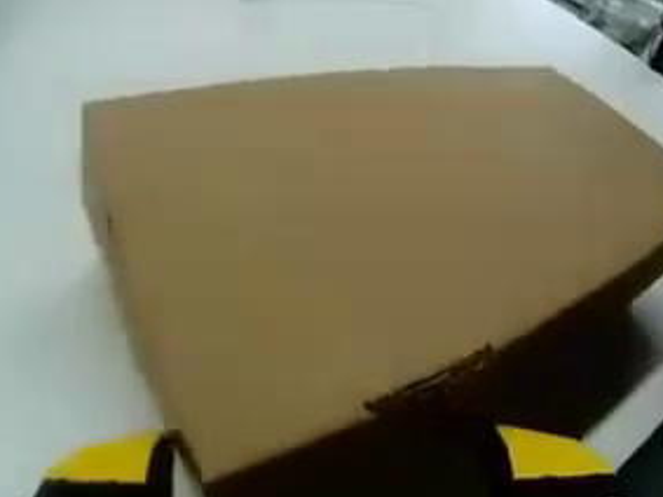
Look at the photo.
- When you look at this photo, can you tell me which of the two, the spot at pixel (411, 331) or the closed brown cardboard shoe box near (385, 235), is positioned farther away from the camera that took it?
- the closed brown cardboard shoe box near (385, 235)
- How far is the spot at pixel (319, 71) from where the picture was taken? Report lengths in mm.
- 430 millimeters
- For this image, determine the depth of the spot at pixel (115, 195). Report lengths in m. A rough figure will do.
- 0.14 meters
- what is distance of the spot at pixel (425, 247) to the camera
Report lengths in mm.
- 149 millimeters
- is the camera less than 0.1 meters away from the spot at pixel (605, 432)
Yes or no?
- no
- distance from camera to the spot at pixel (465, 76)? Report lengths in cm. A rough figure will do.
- 24 centimeters
